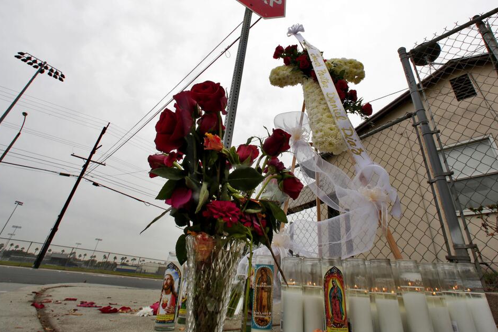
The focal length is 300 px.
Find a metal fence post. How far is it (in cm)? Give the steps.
Pixel: (436, 166)
Edges: (402, 47), (462, 259)
Size in pixels = sqrt((462 - 402)**2 + (259 - 47)**2) = 220 px
Actual size ~ 205.7 cm
Depth = focal length * actual size / size in pixels = 300 * 205.7 / 220 = 280.5 cm
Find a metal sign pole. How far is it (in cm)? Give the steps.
Pixel: (237, 79)
Edges: (226, 146), (247, 8)
Size in pixels = sqrt((247 - 226)**2 + (146 - 8)**2) = 140 px
Actual size ~ 121.4 cm
Depth = focal length * actual size / size in pixels = 300 * 121.4 / 140 = 260.1 cm
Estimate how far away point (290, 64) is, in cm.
411.1
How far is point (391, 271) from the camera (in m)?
2.054
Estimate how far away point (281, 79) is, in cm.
411.7
